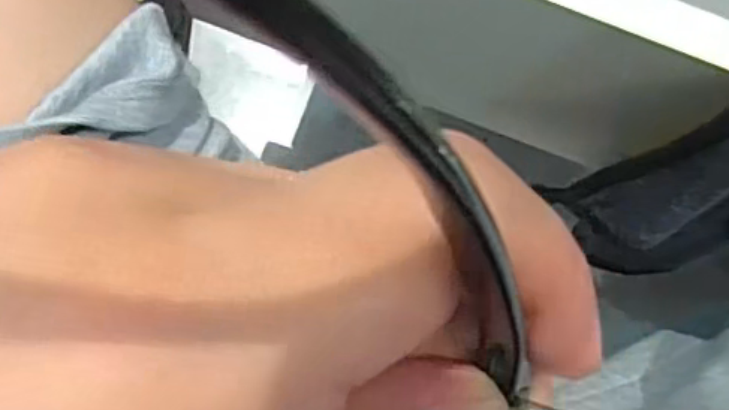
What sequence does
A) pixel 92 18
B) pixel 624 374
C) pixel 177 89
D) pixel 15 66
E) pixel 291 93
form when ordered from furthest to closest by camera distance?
pixel 291 93 → pixel 624 374 → pixel 177 89 → pixel 92 18 → pixel 15 66

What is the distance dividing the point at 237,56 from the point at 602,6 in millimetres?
486

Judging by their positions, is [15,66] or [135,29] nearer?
[15,66]

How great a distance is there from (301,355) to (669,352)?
0.518 m

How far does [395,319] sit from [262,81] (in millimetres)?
672

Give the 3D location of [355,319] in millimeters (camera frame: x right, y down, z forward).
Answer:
(-1, 10, 77)

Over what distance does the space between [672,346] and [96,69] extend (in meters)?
0.429

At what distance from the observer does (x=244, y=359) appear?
73mm

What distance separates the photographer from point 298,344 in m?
0.075

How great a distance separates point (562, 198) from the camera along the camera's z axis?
41.3cm

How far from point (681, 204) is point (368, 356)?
0.310m

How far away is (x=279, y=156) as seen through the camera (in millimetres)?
736

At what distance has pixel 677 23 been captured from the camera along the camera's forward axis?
0.295 m

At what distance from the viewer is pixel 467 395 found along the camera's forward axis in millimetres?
108

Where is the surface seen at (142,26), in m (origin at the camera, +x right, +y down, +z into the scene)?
(-0.077, -0.063, 0.293)

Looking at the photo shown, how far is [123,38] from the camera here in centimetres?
28.4

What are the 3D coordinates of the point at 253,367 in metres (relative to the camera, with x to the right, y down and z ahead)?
(-0.010, 0.014, 0.073)

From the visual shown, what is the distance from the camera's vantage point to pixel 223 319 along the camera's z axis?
0.072 meters

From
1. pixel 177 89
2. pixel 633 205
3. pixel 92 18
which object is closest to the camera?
pixel 92 18

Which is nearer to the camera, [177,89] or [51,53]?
[51,53]

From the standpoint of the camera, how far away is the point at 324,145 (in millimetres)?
756

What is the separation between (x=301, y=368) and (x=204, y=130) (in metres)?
0.250
